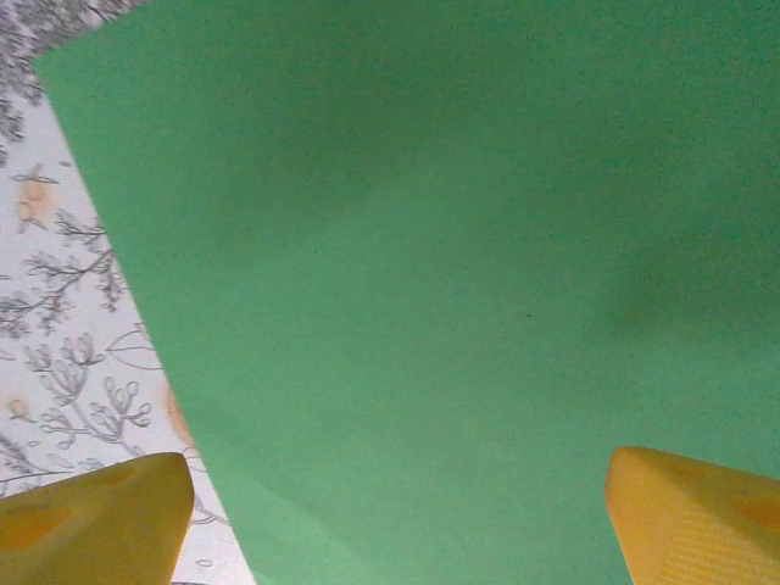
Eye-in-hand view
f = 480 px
How far forward must the end effector still travel before its fingertips come level with the sheet at pixel [439, 268]?
Answer: 0.044 m more.
In tool terms, how much left/right and up/down until the tool tip points at the sheet at pixel [439, 268]?
Answer: 0.011 m right and 0.025 m up, then it's aligned.
